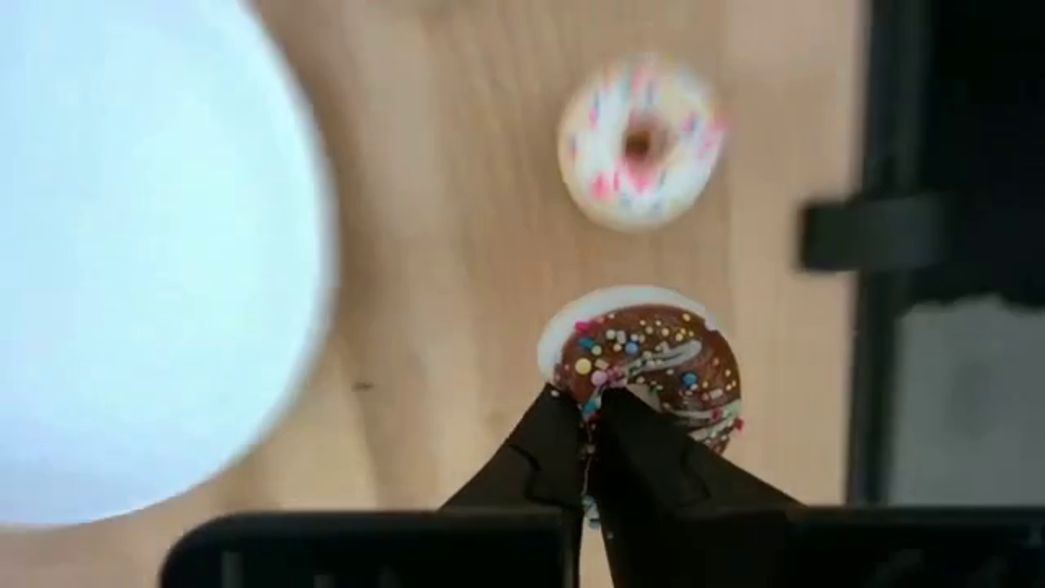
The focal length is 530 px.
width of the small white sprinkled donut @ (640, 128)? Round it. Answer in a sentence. The physical width of the small white sprinkled donut @ (640, 128) comes out to 5 centimeters.
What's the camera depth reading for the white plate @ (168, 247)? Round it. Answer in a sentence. The depth of the white plate @ (168, 247) is 16 centimeters.
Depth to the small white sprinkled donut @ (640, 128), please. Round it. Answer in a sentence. The small white sprinkled donut @ (640, 128) appears at a camera distance of 16 centimeters.
